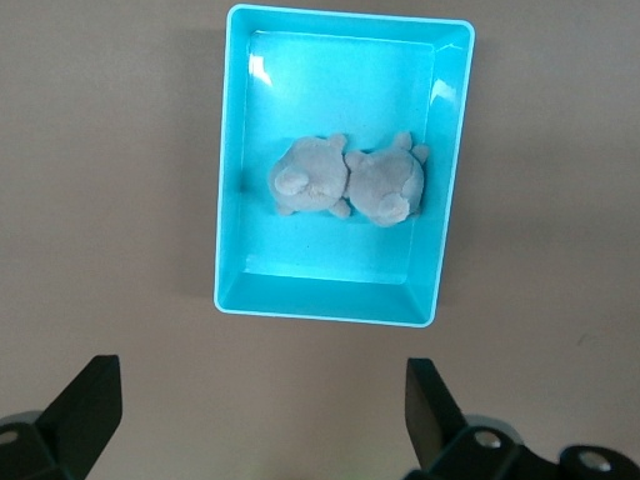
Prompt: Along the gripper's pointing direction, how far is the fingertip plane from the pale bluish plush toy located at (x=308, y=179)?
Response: Approx. 365 millimetres

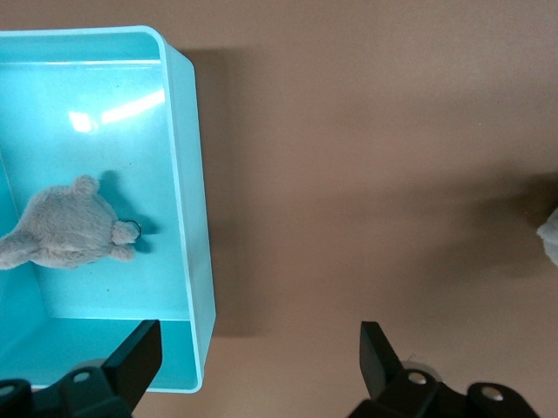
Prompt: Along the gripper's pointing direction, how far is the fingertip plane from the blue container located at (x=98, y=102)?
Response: Approx. 190 millimetres

